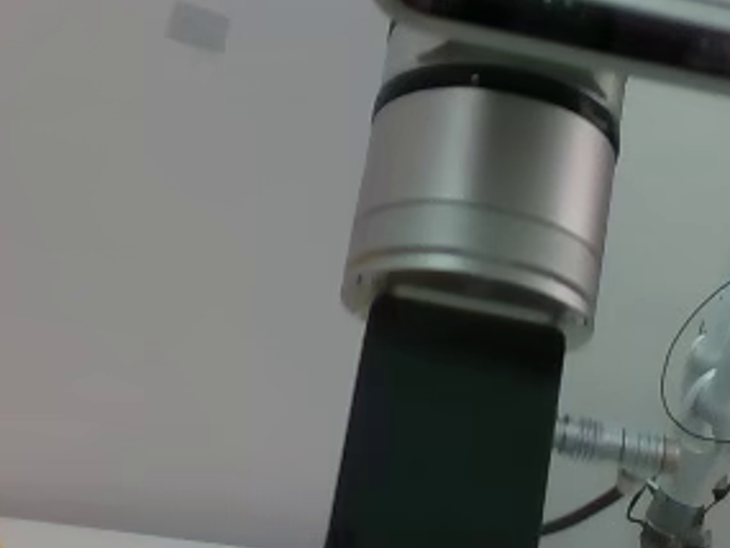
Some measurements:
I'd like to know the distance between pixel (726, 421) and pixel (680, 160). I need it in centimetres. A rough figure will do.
around 79 cm
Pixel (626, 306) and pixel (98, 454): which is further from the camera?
pixel (626, 306)
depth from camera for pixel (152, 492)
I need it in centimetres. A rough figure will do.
around 83 cm
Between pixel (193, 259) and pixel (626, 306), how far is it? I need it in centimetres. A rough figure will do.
around 189 cm
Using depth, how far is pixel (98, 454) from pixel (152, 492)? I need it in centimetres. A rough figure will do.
around 3 cm
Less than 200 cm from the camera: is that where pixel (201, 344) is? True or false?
true
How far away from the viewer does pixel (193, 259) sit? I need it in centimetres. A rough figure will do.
around 82 cm
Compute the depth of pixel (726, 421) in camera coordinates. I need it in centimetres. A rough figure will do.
around 190 cm
